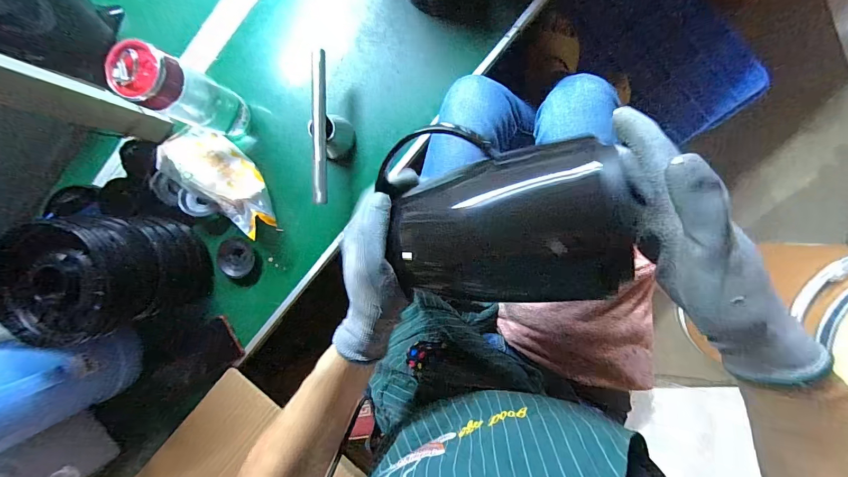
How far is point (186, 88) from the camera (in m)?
0.456
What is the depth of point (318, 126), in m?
0.476
